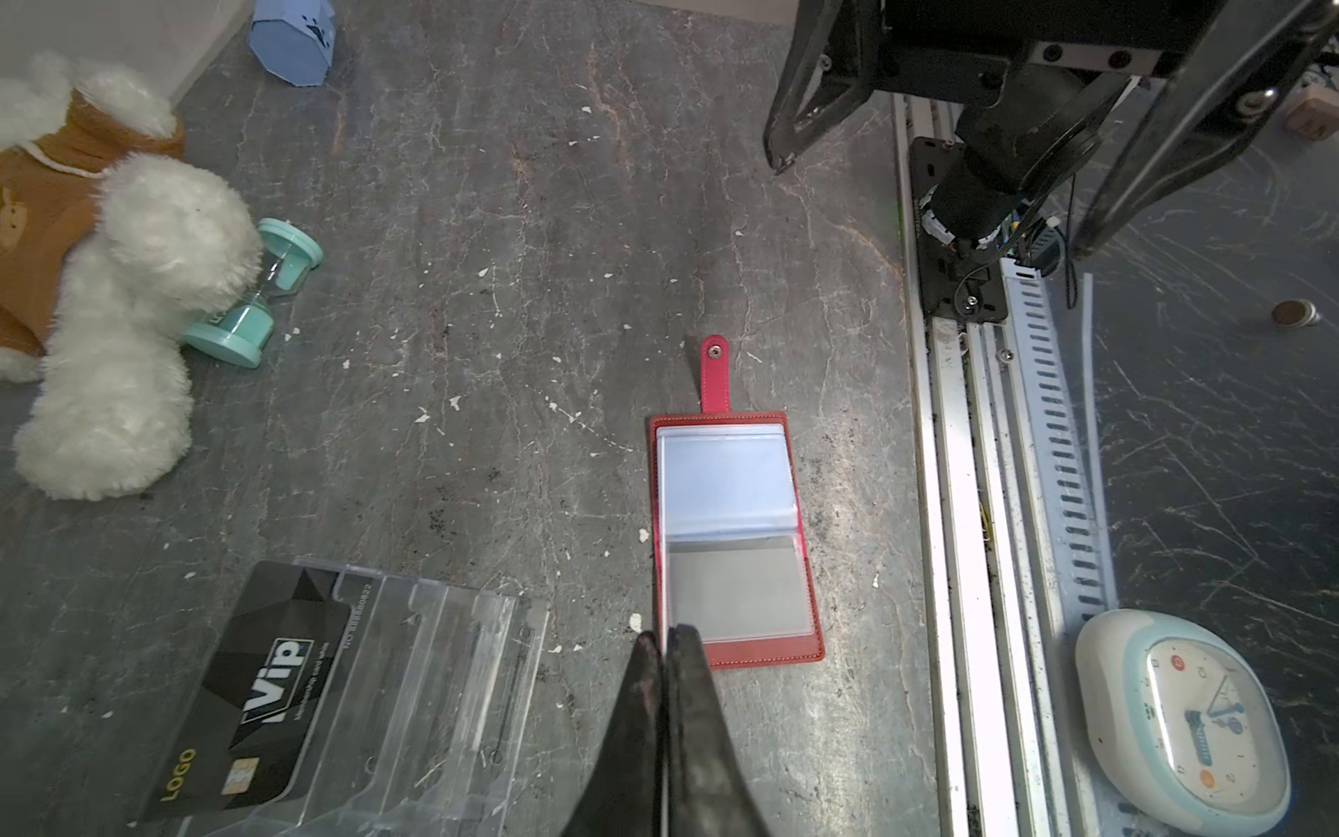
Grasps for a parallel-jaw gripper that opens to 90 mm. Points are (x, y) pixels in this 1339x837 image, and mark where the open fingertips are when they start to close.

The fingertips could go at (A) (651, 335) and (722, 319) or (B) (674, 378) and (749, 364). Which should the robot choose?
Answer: B

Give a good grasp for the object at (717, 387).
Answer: [[686, 377], [739, 370]]

